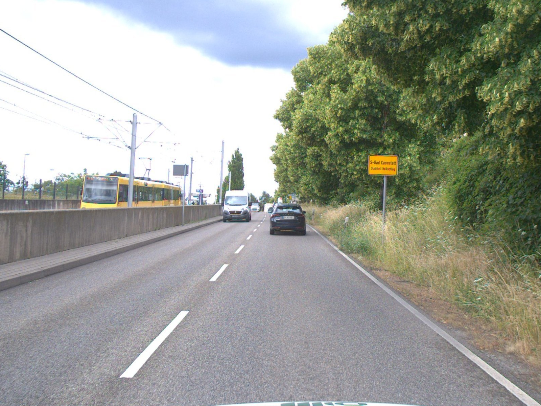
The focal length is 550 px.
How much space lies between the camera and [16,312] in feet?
25.5

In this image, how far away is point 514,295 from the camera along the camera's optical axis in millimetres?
7165

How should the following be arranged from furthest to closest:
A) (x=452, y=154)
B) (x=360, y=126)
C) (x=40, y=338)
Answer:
1. (x=360, y=126)
2. (x=452, y=154)
3. (x=40, y=338)

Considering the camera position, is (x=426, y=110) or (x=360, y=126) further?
(x=360, y=126)

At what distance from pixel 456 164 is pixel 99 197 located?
28.9 metres

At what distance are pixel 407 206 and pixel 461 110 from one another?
42.6 ft

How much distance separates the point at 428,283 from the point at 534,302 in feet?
13.6

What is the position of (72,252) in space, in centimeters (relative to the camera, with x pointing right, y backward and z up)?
(-522, -1466, -124)

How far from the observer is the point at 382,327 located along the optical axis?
679 cm

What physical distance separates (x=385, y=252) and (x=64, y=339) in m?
11.1

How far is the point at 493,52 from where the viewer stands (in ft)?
24.9

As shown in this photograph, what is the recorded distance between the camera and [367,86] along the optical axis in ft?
70.3

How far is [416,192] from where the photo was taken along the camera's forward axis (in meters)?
25.6

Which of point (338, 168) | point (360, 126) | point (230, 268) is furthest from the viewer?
point (338, 168)

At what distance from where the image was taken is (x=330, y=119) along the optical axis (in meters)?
22.6

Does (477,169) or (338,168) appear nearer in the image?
(477,169)

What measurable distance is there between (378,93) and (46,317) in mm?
17028

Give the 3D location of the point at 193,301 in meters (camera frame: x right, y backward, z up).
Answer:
(-1.20, -8.62, -1.47)

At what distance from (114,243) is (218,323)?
11789mm

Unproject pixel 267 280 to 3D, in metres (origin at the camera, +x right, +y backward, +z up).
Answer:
(-0.06, -11.14, -1.50)

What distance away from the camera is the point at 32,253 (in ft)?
42.2

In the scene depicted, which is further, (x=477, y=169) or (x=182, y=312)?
(x=477, y=169)

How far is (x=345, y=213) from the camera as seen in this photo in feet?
90.3
